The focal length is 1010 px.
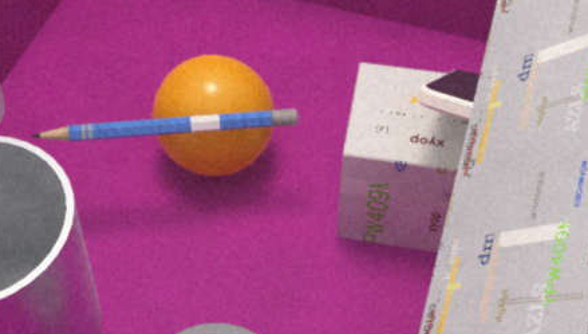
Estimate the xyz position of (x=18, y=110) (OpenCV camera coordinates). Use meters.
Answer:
(-0.162, -0.033, 0.585)

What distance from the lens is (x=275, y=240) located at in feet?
1.737

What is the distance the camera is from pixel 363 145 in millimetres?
482

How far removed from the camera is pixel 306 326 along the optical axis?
1.633ft

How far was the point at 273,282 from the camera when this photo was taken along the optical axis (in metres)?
0.513

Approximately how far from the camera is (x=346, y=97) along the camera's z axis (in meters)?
0.594

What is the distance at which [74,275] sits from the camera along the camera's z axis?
1.429ft

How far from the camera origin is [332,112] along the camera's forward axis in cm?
58.7

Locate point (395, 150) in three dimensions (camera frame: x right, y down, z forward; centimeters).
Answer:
(4.8, -0.8, 48.1)

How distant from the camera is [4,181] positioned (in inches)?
18.61

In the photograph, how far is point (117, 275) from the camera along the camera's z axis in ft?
1.686
